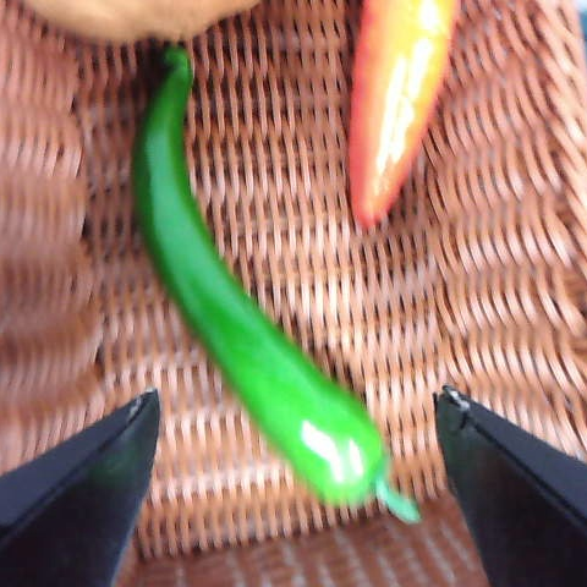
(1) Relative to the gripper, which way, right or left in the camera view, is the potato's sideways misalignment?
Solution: Left
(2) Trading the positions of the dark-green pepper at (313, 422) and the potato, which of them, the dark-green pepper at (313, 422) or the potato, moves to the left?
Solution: The dark-green pepper
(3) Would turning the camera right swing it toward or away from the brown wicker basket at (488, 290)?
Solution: Toward
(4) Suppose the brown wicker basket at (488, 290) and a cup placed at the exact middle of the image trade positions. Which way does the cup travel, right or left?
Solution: Right
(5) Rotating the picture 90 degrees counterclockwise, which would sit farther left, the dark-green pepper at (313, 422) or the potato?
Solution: The potato
